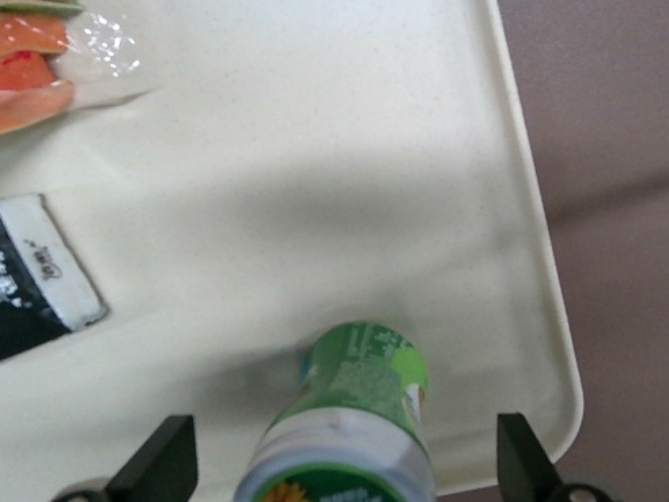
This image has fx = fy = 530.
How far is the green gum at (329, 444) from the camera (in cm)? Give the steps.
Actual span: about 4.4 cm
Edge pixels: (260, 444), (424, 444)
Span in the image = 424 - 260 = 164 px
Distance from the camera = focal length * actual span / span in the image = 530 * 4.4 / 164 = 14.2 cm
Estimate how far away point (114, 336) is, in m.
0.218
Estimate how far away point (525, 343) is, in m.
0.207
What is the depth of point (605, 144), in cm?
18.8
